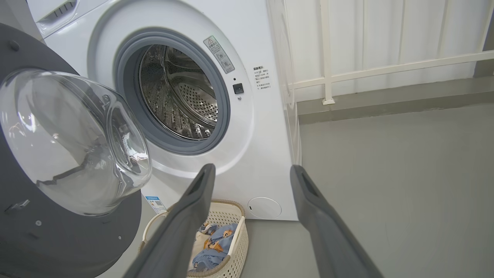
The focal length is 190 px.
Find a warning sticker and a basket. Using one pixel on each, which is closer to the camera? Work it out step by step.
Warning sticker: at (211, 43), depth: about 38.9 cm
Basket: at (227, 213), depth: about 59.6 cm
Compare the depths: 38.9 < 59.6
Answer: warning sticker
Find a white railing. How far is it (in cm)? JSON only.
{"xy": [328, 79], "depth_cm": 109.8}
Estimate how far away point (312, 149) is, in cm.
92.7
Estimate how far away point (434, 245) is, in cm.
43.8
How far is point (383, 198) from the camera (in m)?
0.592
